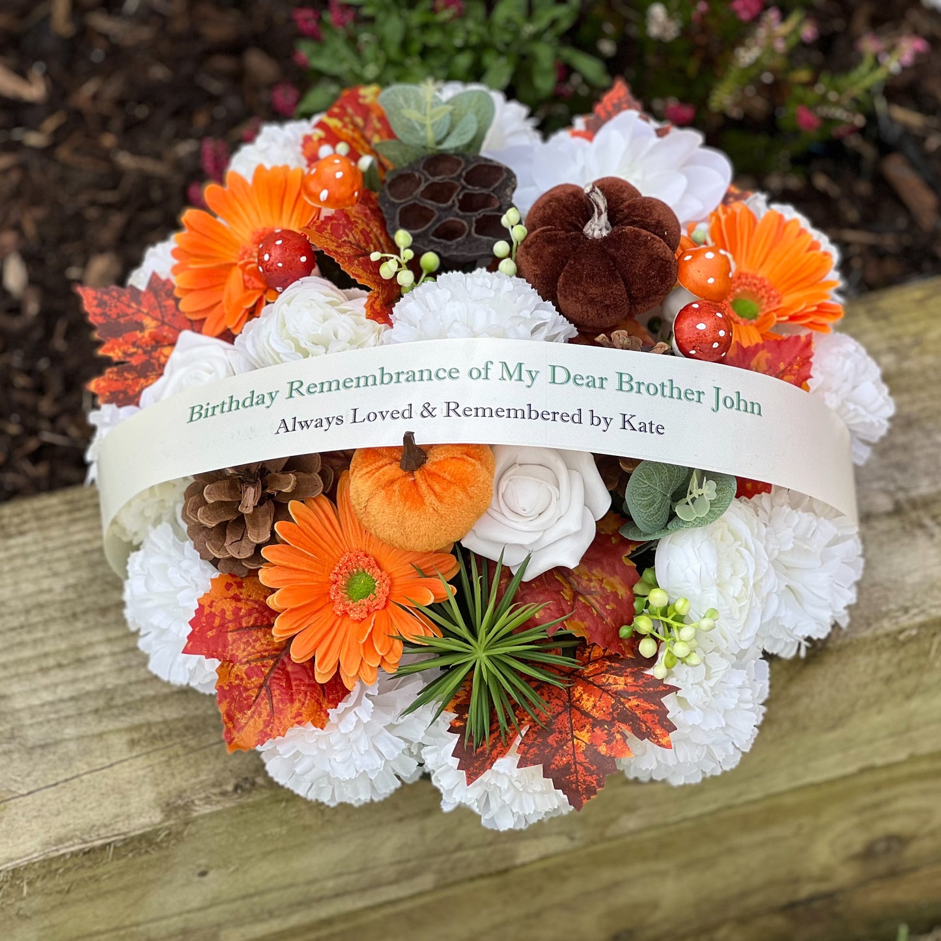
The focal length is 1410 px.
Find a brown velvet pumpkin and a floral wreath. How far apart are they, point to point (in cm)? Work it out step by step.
Brown velvet pumpkin: at (600, 251), depth ≈ 62.3 cm
Floral wreath: at (479, 539), depth ≈ 61.1 cm
Difference in the image plane ≈ 13.7 cm
Depth difference = 62.3 − 61.1 = 1.2 cm
Distance = √(difference in the image plane² + depth difference²) = √(13.7² + 1.2²) = 13.8 cm
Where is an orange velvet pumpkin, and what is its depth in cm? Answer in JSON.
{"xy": [422, 491], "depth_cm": 59.3}
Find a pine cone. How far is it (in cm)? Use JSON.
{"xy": [249, 507], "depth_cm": 61.6}
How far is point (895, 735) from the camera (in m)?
0.787
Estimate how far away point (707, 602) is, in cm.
61.7
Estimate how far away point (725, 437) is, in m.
0.620
